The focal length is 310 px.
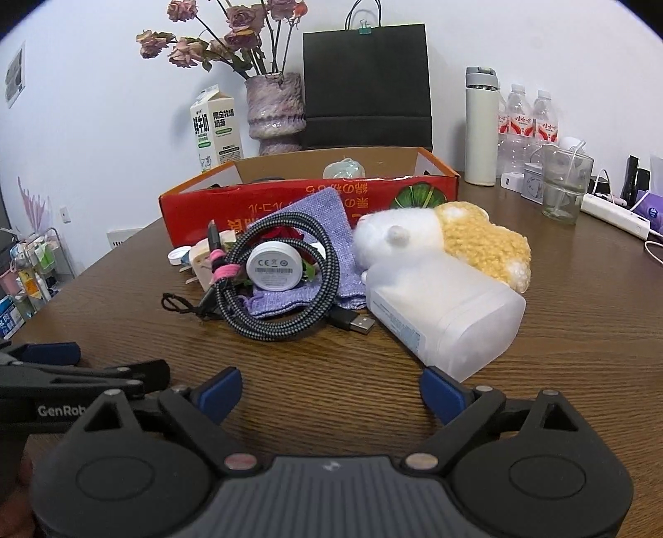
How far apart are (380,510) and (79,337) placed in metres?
0.296

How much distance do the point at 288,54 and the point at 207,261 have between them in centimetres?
60.8

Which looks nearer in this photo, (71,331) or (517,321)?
(517,321)

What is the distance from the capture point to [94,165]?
2.804 feet

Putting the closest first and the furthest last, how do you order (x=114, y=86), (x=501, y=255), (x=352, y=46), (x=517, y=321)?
1. (x=517, y=321)
2. (x=501, y=255)
3. (x=352, y=46)
4. (x=114, y=86)

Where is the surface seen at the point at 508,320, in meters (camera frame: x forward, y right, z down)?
(0.146, 0.093, 0.012)

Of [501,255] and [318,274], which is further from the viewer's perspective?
[318,274]

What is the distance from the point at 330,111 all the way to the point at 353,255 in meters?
0.447

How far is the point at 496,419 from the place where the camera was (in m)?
0.077

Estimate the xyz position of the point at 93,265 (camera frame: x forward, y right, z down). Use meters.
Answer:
(0.350, -0.353, -0.047)

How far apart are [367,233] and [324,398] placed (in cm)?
11.9

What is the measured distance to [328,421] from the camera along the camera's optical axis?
145mm

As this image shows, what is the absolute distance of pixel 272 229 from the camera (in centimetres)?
21.6

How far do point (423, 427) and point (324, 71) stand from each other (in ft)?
2.037

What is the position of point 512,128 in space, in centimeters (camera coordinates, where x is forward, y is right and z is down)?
(49.4, 37.4, -35.5)

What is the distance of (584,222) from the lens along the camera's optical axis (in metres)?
0.358

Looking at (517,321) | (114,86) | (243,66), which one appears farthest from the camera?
(114,86)

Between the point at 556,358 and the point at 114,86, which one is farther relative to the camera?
the point at 114,86

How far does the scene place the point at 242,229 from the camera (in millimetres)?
316

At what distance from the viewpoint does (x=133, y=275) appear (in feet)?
0.992

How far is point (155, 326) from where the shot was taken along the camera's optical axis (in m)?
0.219

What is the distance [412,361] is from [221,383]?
11.0 cm

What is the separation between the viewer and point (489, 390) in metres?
0.089
